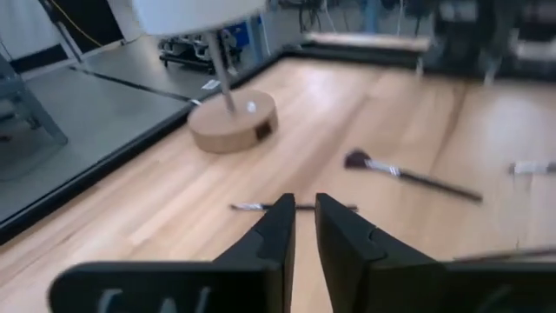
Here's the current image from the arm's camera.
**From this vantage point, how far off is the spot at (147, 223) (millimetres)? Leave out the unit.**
323

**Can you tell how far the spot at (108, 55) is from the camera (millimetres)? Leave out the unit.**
4095

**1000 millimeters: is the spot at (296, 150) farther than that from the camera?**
no

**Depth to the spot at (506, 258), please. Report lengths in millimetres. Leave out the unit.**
236

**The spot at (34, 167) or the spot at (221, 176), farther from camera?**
spot at (34, 167)

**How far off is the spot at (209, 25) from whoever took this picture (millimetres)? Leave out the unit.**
305

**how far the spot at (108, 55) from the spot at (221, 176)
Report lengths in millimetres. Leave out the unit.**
4722

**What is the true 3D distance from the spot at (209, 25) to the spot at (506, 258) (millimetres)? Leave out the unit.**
360

